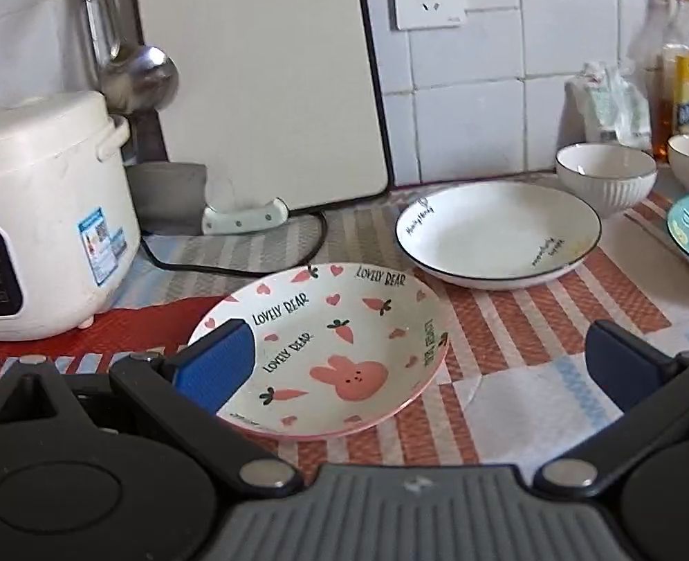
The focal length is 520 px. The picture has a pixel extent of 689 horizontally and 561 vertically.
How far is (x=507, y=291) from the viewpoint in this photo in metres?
0.445

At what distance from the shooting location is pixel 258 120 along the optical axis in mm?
586

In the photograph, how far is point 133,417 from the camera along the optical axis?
3.72 inches

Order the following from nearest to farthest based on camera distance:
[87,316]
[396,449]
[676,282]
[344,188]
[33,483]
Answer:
[33,483]
[396,449]
[676,282]
[87,316]
[344,188]

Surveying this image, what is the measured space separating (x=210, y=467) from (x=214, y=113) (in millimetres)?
574

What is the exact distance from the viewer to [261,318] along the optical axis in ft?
1.459

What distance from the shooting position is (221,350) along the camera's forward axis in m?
0.129

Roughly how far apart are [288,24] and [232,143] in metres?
0.156

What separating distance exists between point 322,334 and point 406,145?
333 millimetres

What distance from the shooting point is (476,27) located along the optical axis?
1.890 feet

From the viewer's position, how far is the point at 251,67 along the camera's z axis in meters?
0.559

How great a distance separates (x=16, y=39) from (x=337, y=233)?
513 mm

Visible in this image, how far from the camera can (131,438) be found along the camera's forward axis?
0.071 m

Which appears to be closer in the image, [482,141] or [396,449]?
[396,449]

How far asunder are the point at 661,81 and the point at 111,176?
2.417ft

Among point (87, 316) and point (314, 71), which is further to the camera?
point (314, 71)

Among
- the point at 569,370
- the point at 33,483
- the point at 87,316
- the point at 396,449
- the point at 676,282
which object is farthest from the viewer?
the point at 87,316

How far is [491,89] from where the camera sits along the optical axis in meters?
0.621

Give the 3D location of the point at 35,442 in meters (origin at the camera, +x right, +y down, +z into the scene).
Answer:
(-0.048, 0.026, 0.067)

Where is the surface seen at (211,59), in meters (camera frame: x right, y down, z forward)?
(-0.163, -0.251, 0.553)

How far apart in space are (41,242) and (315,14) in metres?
0.384

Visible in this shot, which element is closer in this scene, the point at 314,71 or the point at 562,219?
the point at 562,219

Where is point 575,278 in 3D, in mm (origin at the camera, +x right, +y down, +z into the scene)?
(210, 2, 440)
